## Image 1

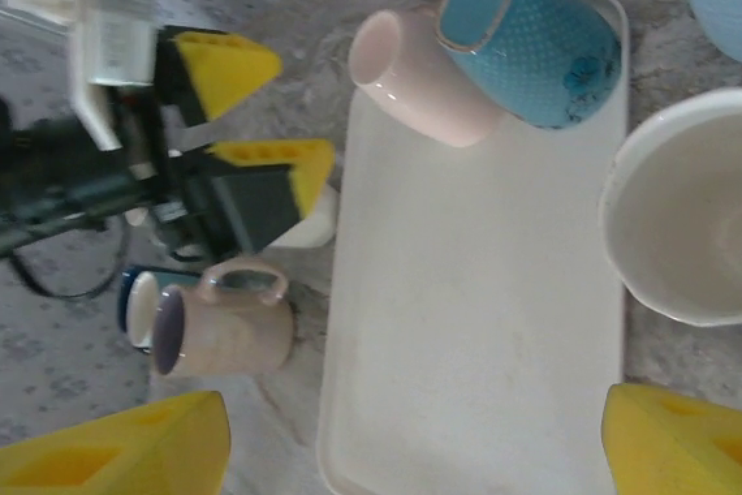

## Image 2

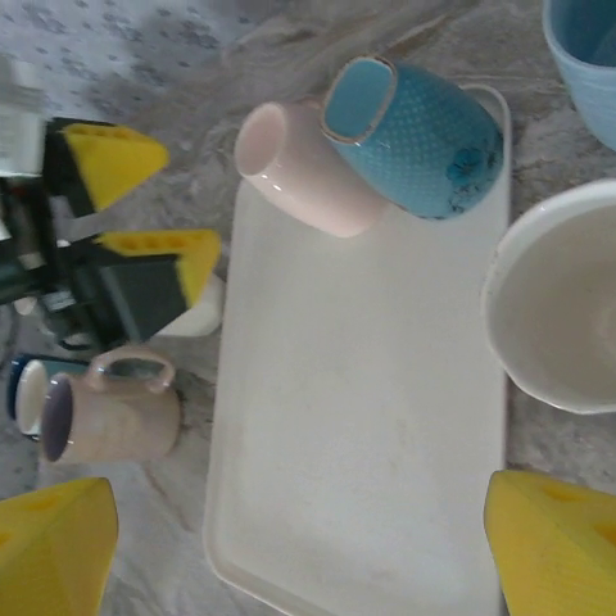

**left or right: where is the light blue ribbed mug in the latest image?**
Right.

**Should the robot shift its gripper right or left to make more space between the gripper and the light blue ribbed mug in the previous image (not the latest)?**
Left.

